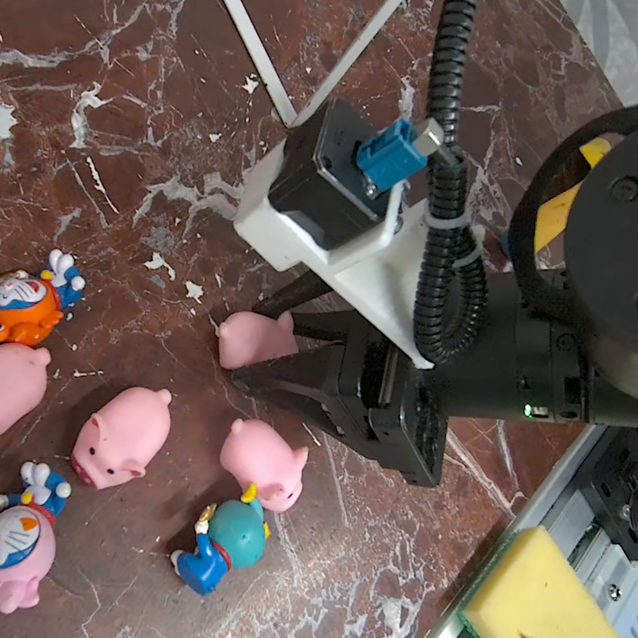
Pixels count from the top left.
Switching this landscape shot to portrait by rotating it 90 degrees to the right, is the pink pig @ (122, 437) below or above the teal figurine?
Above.
Suppose the pink pig stays put and the teal figurine is blown toward it. Would the teal figurine drift to the right in the photo?
No.
